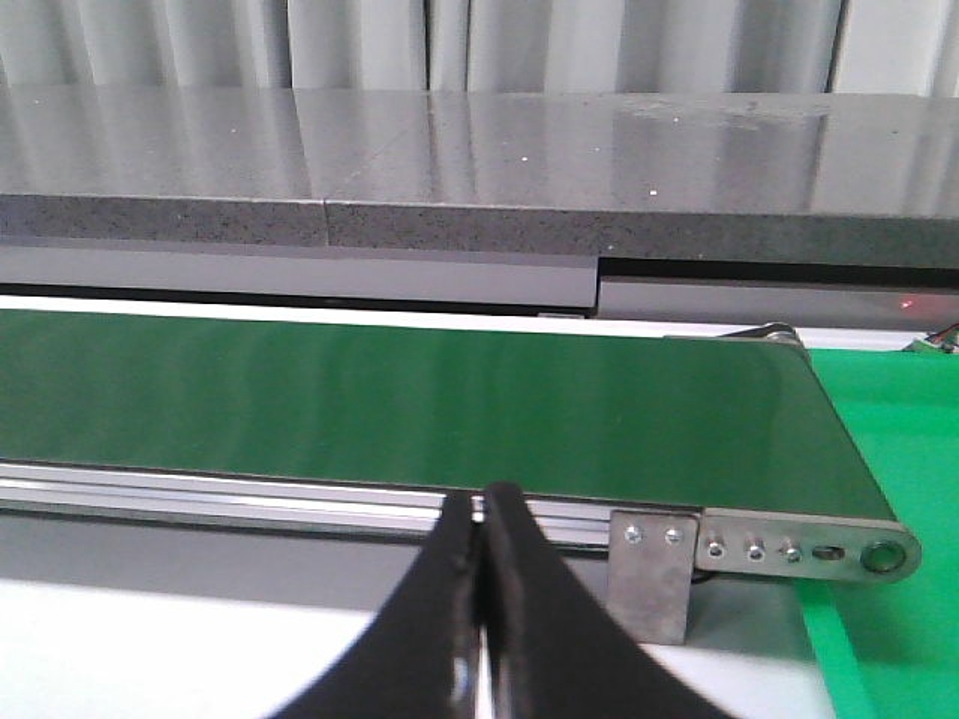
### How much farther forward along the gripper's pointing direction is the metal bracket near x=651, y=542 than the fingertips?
In the gripper's forward direction, the gap from the tips to the metal bracket near x=651, y=542 measures 15.4cm.

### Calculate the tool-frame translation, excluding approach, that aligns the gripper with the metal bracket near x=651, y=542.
The sideways and vertical offset from the gripper's axis to the metal bracket near x=651, y=542 is 6.7cm right and 11.0cm down.

